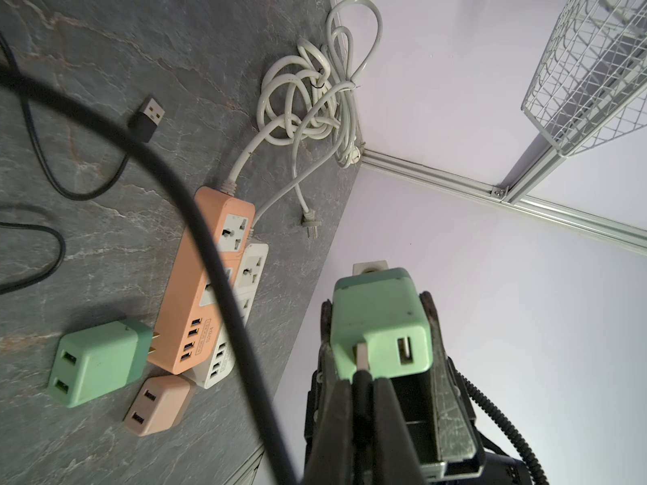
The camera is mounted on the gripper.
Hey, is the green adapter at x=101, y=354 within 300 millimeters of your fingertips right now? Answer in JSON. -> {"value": true}
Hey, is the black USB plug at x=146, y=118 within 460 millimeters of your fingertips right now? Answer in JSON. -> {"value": true}
